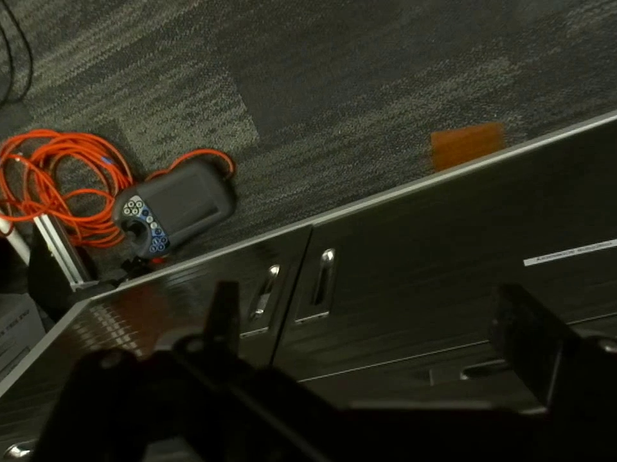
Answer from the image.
Operator: Can you tell me which is farther away, the spot at pixel column 348, row 200 or the spot at pixel column 463, row 246?
Robot: the spot at pixel column 348, row 200
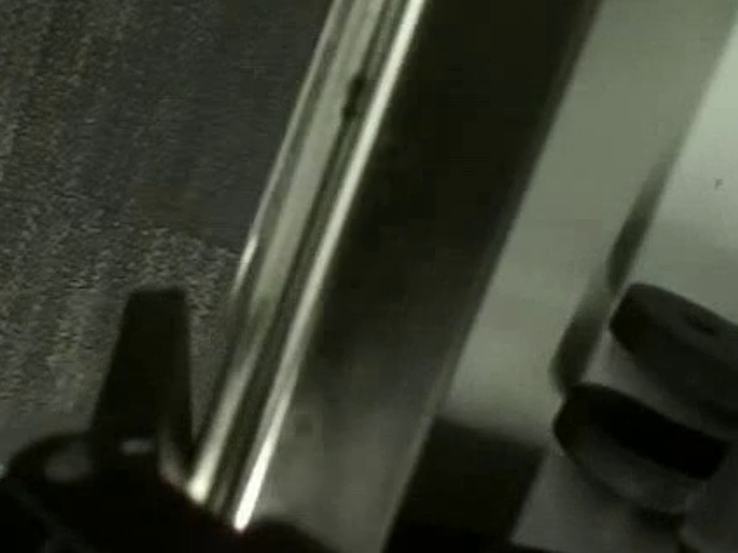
Operator: Can you tell me which is farther away, the spot at pixel column 329, row 449 or the spot at pixel column 547, row 199?
Robot: the spot at pixel column 547, row 199
